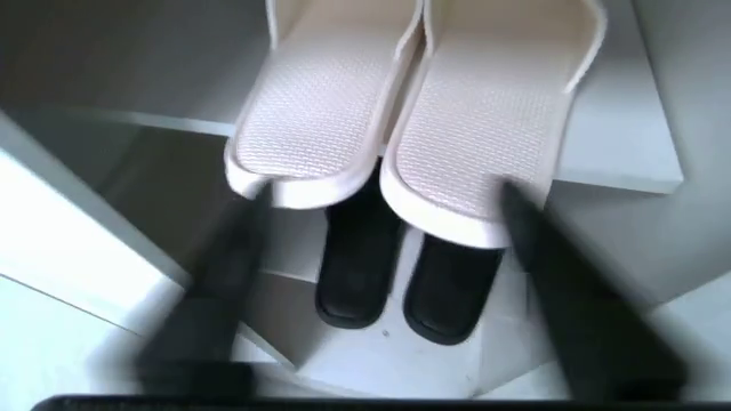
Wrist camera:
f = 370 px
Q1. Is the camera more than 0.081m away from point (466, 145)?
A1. yes

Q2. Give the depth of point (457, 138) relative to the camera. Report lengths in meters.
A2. Roughly 0.179m from the viewpoint.

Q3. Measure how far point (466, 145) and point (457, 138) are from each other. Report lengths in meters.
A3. 0.006m

